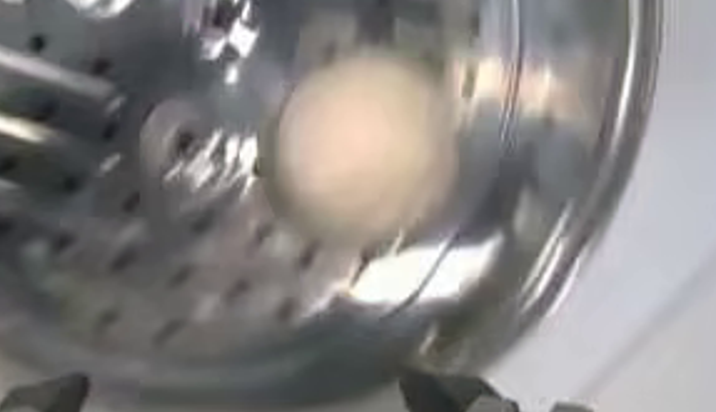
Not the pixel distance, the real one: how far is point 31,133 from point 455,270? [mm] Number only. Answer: 172
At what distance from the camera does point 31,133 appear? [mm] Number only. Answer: 291
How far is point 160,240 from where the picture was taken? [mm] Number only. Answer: 315
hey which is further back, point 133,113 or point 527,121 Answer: point 527,121
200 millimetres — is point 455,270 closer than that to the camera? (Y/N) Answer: N
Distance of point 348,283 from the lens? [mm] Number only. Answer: 339
